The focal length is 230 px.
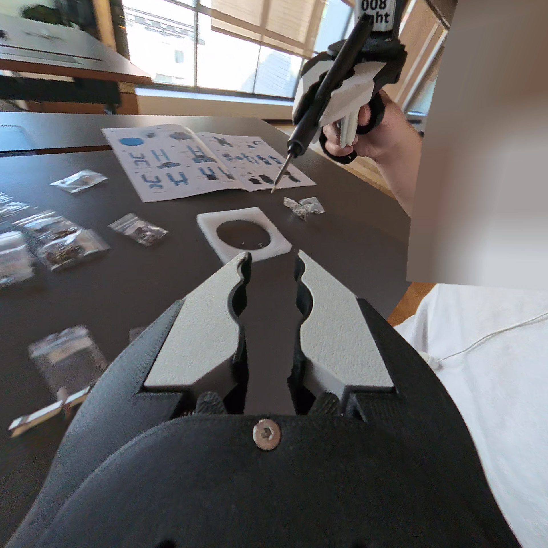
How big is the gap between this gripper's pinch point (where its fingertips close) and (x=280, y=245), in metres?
0.223

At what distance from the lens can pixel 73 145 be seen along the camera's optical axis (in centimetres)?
43.0

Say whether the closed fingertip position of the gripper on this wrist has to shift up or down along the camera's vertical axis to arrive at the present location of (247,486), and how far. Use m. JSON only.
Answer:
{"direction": "down", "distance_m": 0.054}

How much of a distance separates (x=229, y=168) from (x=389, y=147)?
1.148 feet

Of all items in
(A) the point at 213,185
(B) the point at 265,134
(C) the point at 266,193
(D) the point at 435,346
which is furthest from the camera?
(B) the point at 265,134

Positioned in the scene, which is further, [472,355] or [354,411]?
[472,355]

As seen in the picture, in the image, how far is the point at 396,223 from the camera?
580 millimetres

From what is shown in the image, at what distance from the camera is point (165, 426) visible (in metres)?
0.052

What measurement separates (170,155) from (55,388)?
1.504ft

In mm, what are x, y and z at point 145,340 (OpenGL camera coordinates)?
(-43, -22, -77)

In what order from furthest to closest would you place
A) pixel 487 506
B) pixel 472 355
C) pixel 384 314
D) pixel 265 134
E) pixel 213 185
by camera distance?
pixel 265 134 > pixel 213 185 > pixel 384 314 > pixel 472 355 > pixel 487 506

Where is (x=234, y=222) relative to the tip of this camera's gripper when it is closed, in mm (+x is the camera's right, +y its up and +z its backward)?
(-68, 76, -251)

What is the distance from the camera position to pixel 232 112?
151.43 inches

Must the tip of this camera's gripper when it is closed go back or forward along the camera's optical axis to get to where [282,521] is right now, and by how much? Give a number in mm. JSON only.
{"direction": "back", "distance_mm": 114}

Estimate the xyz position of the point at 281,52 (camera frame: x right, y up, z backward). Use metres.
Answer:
(0.140, 3.942, -4.089)

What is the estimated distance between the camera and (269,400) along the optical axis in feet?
0.748

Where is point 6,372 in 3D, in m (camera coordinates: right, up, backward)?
(-0.220, -0.081, -0.189)

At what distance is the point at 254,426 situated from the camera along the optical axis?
0.052 metres

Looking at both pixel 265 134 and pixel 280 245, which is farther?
pixel 265 134

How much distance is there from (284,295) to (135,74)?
1.371 m

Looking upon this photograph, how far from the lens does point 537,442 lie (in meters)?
0.167

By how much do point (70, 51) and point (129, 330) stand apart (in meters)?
1.531

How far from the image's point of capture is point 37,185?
0.336 metres

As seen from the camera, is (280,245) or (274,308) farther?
(280,245)

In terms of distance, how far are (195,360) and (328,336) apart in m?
0.043

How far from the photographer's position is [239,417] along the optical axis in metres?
0.053

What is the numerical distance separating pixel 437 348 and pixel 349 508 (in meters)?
0.305
